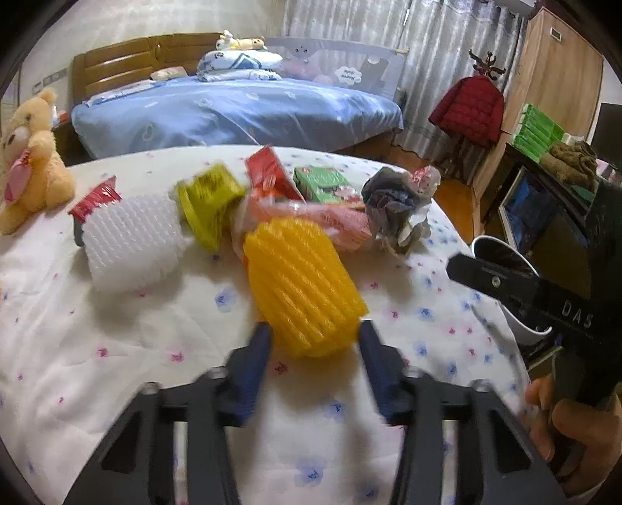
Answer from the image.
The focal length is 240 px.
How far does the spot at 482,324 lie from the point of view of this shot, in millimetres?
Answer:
The depth is 199 mm.
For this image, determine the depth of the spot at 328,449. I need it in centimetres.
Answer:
Maybe 11.4 cm.
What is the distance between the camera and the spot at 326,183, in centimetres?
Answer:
Estimated at 24.7 cm.
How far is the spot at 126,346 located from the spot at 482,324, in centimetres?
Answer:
30.3 cm or so.
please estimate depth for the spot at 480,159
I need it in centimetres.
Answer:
I'd say 166.5 cm.
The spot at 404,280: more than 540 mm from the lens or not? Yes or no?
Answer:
No.
